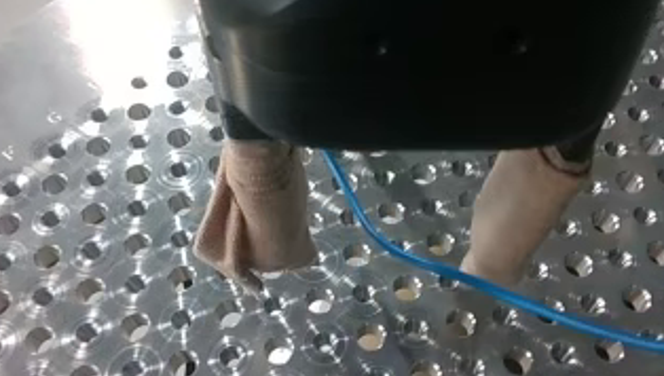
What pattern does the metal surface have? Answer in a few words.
Rows of round holes.
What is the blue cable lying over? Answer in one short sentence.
It is lying over a shiny metal surface full of holes.
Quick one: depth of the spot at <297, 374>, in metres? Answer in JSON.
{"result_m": 0.190}
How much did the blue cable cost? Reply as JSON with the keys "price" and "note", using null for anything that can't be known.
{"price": null, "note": "The photo doesn't show what the cable cost, so I can't tell."}
